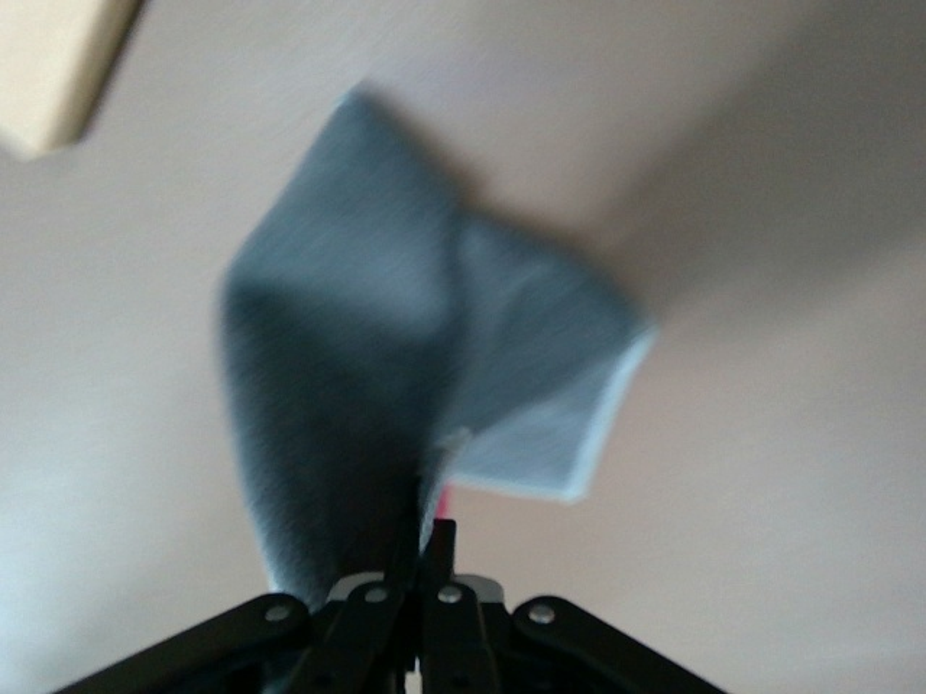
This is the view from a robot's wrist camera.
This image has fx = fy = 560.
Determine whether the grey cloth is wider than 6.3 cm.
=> yes
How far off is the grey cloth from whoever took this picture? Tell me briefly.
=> Approximately 20 cm.
